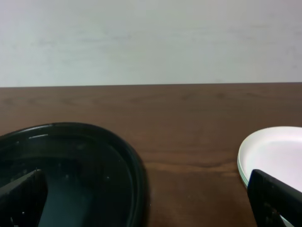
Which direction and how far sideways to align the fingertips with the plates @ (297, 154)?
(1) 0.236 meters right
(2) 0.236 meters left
(1)
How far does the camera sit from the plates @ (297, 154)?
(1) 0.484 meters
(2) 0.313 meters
(2)
